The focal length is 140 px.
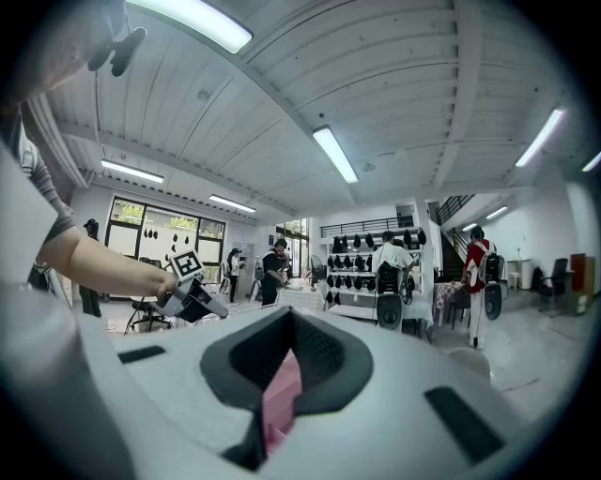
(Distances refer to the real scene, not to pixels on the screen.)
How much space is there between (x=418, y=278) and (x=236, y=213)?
562.7 cm

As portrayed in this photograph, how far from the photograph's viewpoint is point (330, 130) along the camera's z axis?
119.4 cm

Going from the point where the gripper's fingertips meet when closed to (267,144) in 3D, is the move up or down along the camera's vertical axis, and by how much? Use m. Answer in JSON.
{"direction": "up", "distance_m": 1.434}

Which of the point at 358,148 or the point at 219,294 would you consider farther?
the point at 219,294

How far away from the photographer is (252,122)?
141.7cm

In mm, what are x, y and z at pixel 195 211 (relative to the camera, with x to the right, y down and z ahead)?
(-3119, -901, 3937)

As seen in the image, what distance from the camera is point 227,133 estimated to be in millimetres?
1555

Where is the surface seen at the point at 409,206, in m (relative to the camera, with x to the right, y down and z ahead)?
(7.249, -2.080, 7.368)

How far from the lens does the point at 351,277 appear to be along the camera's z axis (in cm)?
275.2

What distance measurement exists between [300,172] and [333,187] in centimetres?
91.2

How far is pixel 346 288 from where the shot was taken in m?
2.779

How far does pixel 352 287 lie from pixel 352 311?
562 mm

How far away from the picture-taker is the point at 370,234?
8.566 feet

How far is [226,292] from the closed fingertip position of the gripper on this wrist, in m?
4.291

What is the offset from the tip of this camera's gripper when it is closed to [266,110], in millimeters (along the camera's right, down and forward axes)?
(-311, -1523, 1153)

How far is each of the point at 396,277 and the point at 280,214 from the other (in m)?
3.859

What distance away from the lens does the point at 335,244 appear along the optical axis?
120.84 inches

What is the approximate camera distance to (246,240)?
5.188 meters

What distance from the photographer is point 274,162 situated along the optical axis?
223.1cm

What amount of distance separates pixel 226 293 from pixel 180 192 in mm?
3071

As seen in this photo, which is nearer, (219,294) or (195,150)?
(195,150)

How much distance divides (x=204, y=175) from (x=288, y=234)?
4.066 m

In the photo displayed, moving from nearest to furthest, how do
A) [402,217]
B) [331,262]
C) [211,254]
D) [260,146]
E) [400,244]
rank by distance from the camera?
[260,146] → [400,244] → [331,262] → [211,254] → [402,217]

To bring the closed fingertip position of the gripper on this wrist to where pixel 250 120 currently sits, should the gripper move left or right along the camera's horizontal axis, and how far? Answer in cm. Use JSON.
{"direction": "left", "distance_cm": 52.9}

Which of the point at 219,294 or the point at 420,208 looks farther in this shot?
the point at 219,294

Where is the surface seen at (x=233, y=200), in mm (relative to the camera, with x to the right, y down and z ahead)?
(-1691, -1101, 3691)

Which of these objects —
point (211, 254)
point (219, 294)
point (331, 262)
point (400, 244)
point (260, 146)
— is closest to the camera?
point (260, 146)
